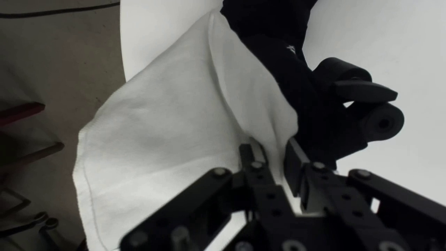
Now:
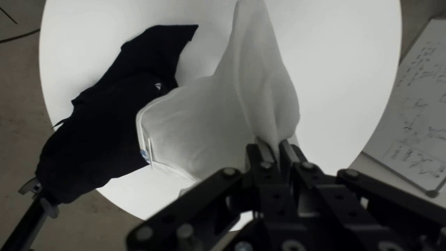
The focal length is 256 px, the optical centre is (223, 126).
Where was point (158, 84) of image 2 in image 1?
[291, 47]
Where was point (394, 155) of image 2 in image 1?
out of view
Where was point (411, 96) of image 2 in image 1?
out of view
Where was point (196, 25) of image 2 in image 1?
out of view
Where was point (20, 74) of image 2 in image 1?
[119, 59]
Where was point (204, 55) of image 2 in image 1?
[349, 10]
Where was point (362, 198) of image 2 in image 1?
on the gripper
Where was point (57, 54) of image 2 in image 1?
[143, 16]
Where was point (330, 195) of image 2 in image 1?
on the gripper
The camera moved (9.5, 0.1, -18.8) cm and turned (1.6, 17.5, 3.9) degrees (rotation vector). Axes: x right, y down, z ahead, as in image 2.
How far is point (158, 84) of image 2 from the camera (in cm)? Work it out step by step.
In image 1: (291, 47)
Lens distortion: small
Without the rotation = (291, 47) rotated by (-1.6, -17.5, -3.9) degrees = (206, 55)
Parallax in x = 206 - 158 = 48 px
Pixels from centre = 206 - 223 = -17 px
Depth = (focal length × move right - pixels from centre × move ahead) / parallax = (256 × 9.5 - (-17) × (-18.8)) / 48 = (2432 - 319.6) / 48 = 2112.4 / 48 = 44.0 cm
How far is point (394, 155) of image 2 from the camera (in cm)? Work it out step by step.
In image 1: out of view, so can't triangulate
Depth by eye ≈ 140.2 cm
